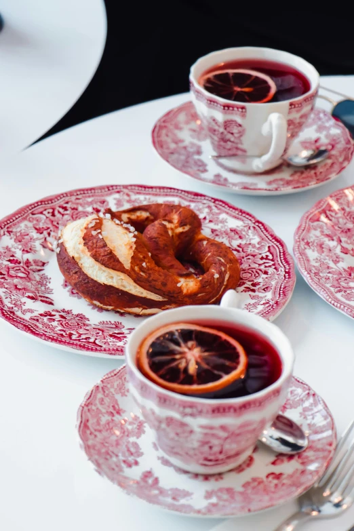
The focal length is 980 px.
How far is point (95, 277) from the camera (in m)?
0.678
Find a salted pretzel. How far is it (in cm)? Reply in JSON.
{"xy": [146, 259], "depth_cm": 69.3}
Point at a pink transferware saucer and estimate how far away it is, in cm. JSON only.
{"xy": [189, 489], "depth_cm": 52.9}
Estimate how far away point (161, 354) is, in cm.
52.9
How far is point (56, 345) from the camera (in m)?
0.627
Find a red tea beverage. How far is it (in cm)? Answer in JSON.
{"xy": [209, 360], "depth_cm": 52.5}
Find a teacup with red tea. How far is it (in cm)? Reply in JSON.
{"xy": [209, 382], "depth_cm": 51.4}
